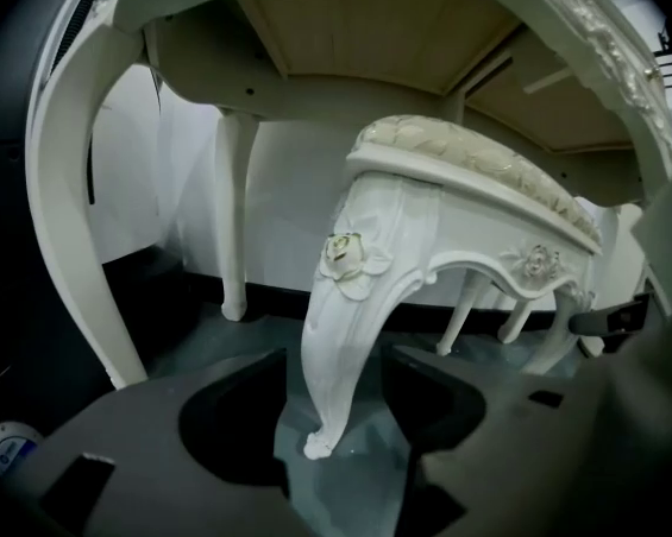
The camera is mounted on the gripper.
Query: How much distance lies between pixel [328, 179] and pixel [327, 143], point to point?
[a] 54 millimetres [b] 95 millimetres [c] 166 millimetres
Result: [b]
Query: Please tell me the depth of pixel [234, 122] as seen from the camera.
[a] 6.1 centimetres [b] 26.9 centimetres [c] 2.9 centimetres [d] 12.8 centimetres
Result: [b]
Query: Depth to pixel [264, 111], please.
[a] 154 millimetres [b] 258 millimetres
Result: [b]
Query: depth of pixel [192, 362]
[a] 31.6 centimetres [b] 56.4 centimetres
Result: [a]
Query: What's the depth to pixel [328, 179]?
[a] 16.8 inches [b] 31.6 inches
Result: [a]
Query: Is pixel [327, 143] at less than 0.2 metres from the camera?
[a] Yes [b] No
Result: [b]
